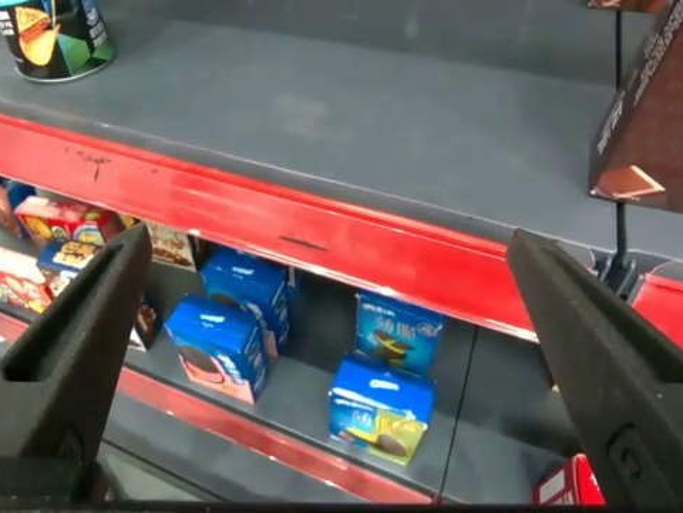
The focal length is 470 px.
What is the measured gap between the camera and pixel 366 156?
0.249 meters

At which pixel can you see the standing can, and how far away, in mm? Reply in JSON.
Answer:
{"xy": [53, 34], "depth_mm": 277}

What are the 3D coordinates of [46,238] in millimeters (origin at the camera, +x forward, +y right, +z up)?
(670, -451, 27)

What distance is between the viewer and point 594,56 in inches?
12.35

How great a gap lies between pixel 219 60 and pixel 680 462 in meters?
0.323

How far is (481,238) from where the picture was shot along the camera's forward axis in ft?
0.724

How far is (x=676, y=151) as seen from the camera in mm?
199

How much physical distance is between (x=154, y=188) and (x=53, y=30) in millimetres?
127

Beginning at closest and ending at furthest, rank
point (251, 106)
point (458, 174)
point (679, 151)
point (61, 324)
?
point (61, 324) < point (679, 151) < point (458, 174) < point (251, 106)

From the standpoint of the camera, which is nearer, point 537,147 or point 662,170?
point 662,170

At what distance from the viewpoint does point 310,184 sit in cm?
23.9

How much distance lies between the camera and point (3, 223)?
2.355 ft

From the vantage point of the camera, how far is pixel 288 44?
326mm

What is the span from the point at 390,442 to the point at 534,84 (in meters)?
0.391

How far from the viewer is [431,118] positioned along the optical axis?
270 mm

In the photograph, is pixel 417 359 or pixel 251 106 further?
pixel 417 359

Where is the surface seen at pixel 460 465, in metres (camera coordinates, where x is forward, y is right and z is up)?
(0.561, 0.139, -0.246)

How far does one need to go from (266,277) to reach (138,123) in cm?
32.0
